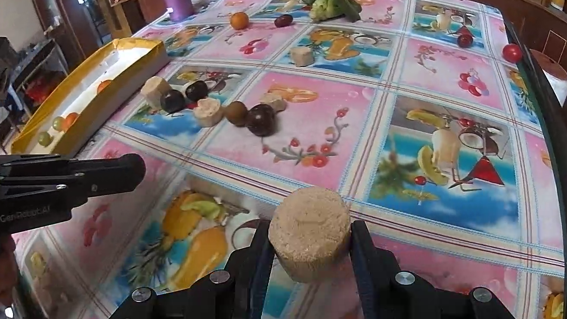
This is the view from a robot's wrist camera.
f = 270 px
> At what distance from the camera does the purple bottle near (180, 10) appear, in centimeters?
49.1 cm
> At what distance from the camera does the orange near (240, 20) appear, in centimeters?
38.3 cm
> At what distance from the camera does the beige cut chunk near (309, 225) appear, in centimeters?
9.9 cm
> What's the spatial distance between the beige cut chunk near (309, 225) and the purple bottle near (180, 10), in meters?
0.616 m
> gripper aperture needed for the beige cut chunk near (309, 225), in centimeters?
3.2 cm
